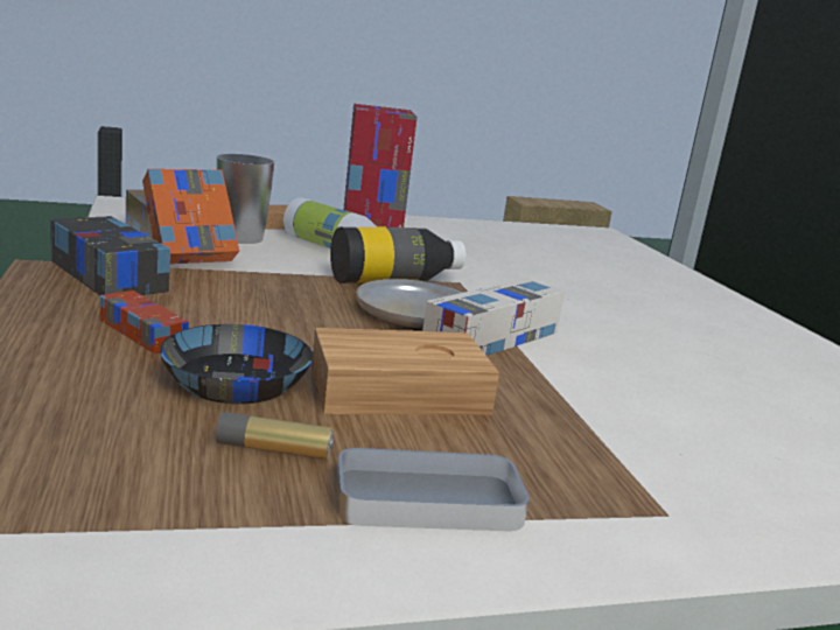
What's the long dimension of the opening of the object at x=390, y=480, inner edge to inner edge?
96 mm.

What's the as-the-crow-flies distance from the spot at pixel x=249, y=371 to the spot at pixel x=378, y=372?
99 mm.

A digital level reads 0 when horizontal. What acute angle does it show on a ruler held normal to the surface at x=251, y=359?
88°.

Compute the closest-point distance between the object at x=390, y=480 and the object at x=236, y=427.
13 mm.

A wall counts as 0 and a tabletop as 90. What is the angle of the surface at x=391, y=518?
0°.

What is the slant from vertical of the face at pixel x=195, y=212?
40°.

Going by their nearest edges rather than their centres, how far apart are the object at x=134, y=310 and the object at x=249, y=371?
17 mm.

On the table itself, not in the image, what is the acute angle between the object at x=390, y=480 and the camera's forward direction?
80°.

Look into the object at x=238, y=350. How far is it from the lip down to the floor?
18 mm.

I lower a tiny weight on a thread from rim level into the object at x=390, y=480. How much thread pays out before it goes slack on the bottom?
13 mm.

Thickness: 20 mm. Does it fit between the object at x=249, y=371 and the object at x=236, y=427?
Yes.

